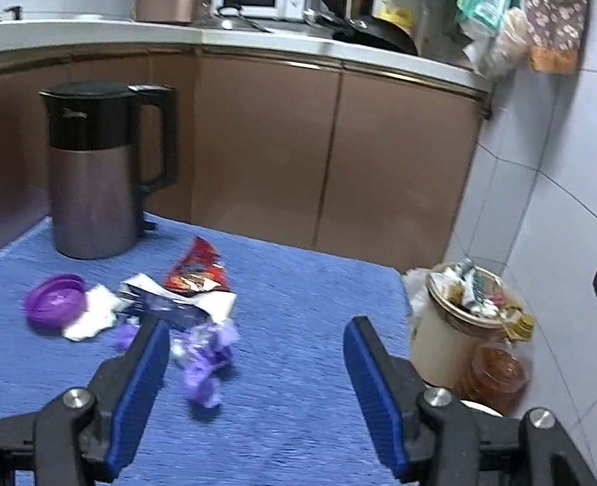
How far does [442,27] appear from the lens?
1.299 metres

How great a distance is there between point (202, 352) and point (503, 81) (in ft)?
3.226

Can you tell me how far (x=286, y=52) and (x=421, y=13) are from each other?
72.6 cm

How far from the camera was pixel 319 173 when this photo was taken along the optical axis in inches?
46.10

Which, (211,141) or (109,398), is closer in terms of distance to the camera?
(109,398)

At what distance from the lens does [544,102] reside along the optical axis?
2.601 feet

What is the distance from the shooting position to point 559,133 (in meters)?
0.771

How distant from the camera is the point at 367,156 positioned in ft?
3.685

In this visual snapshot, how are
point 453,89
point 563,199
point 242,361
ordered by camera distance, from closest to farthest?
point 242,361 < point 563,199 < point 453,89

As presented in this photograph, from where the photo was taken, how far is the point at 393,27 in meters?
1.044

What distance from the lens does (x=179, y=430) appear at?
0.940 feet

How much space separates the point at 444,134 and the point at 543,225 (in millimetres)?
405

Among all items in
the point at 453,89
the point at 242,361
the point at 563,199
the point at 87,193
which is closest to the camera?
the point at 242,361

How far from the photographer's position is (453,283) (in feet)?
3.043

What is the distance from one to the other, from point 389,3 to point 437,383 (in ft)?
4.639

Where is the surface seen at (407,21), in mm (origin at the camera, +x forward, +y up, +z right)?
(1299, 881, 465)

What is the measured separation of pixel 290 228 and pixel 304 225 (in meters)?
0.051

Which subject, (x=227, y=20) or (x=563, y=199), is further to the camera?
(x=227, y=20)

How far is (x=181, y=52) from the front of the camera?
0.932 metres

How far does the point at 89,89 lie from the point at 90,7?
1.142m

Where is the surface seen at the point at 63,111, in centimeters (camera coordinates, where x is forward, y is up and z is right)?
(38.6, 16.4, -29.2)

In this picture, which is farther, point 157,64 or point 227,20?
point 227,20

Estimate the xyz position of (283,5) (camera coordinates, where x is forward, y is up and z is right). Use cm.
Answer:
(135.1, 98.6, -4.0)
